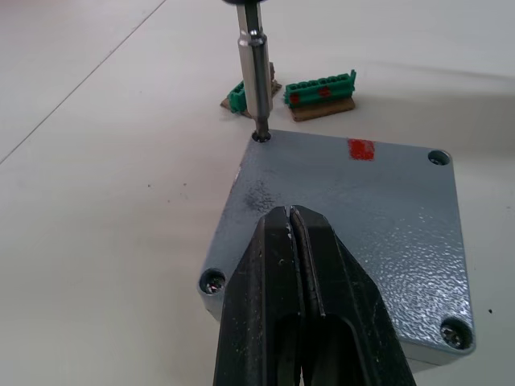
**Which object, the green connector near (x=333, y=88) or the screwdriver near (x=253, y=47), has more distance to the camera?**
I think the green connector.

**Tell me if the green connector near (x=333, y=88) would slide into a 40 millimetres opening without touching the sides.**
yes

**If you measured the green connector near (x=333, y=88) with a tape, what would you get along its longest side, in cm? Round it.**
5 centimetres end to end.

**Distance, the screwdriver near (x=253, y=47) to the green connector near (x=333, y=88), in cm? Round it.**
Close to 13 centimetres.

